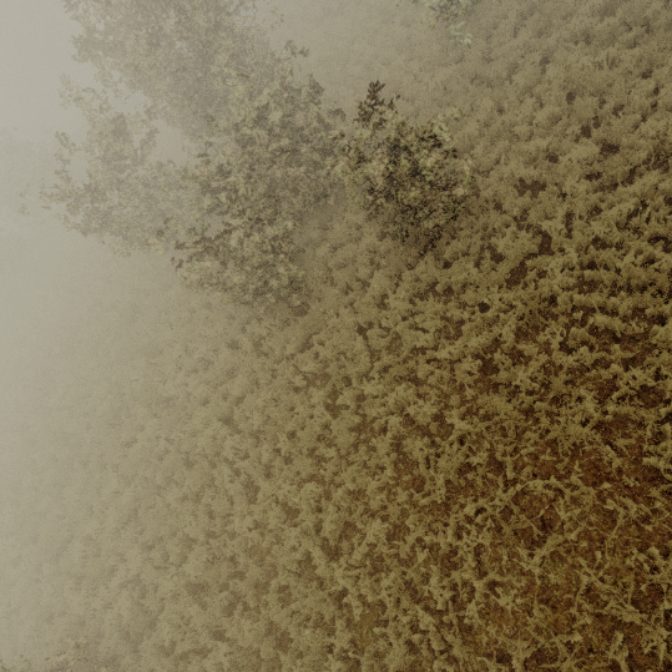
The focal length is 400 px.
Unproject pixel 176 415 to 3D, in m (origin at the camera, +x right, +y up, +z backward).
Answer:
(-4.97, -2.53, -12.64)

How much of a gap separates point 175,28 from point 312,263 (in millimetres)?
7028

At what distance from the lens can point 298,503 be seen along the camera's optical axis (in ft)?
29.4

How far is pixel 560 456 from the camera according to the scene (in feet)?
22.5

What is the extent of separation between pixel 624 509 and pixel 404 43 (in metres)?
16.3

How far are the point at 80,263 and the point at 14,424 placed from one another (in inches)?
373

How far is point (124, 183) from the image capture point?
1329 centimetres

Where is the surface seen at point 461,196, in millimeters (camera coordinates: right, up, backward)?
(3332, 3648, -10519)

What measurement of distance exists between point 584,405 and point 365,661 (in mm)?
6002

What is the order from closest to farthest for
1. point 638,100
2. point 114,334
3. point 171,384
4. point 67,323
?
1. point 638,100
2. point 171,384
3. point 114,334
4. point 67,323

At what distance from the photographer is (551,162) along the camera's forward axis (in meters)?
9.65

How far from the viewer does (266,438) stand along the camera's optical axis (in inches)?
424

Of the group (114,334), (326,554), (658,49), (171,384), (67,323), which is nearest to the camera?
(326,554)

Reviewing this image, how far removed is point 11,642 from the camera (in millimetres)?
11822

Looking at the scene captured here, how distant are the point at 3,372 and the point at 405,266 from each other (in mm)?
22469

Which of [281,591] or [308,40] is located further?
[308,40]

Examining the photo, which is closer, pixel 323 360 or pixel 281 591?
pixel 281 591

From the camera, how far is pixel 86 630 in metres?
10.5

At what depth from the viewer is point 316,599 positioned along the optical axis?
7.77 m

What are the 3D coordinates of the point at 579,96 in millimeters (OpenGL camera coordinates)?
(6433, 6290, -10521)

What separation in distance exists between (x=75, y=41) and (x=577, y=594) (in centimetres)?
2002

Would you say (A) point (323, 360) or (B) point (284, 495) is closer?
(B) point (284, 495)

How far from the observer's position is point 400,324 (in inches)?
381
